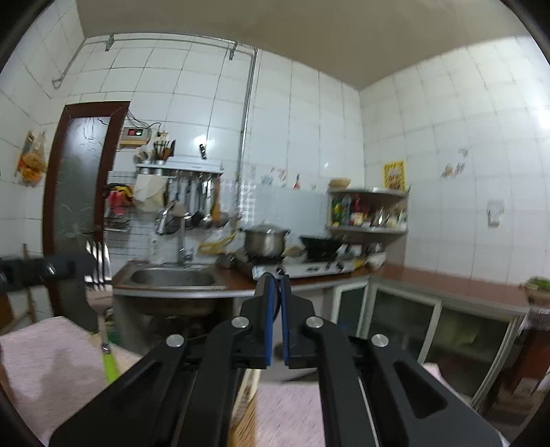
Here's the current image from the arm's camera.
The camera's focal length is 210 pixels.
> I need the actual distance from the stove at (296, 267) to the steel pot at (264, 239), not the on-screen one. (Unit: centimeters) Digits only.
23.3
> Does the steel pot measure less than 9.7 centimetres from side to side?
No
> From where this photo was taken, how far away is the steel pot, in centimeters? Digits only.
116.4
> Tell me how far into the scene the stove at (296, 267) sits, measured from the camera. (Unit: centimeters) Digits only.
111.0
